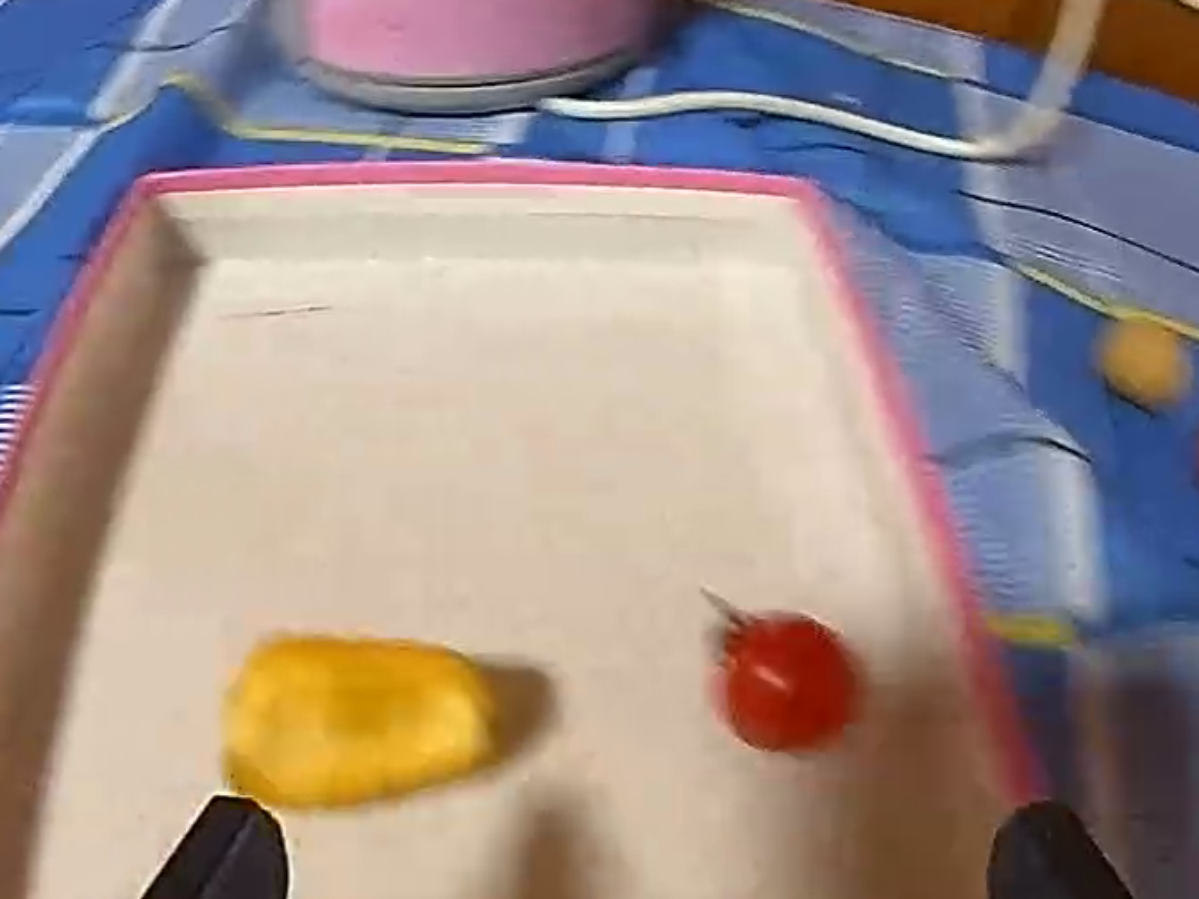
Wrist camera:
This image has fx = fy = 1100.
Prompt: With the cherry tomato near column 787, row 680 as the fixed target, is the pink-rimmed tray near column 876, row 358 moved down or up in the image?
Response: down

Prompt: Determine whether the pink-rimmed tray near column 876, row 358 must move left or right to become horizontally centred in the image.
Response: left

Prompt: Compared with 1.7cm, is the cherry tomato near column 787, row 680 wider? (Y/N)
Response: Y

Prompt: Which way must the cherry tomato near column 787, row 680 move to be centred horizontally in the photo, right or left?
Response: left

